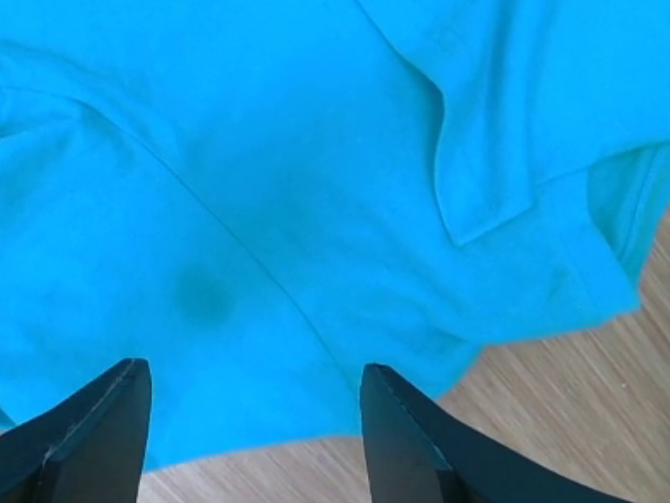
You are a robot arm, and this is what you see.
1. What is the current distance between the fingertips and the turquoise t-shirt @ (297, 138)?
about 13.3 centimetres
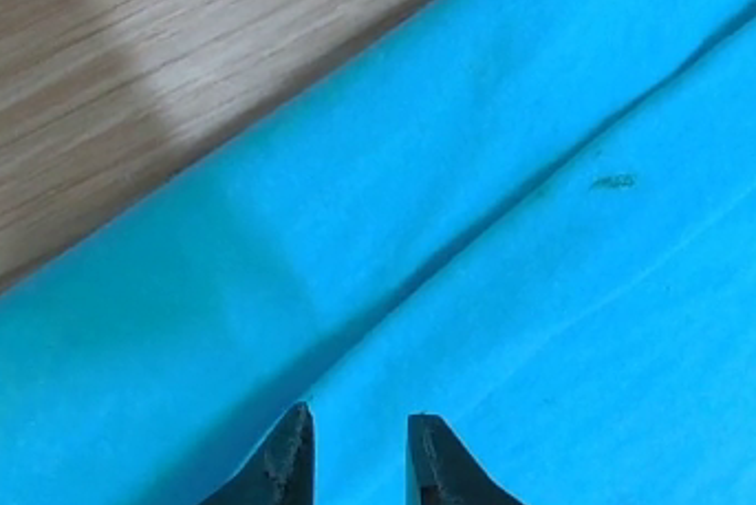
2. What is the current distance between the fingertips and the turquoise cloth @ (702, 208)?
about 10.4 centimetres
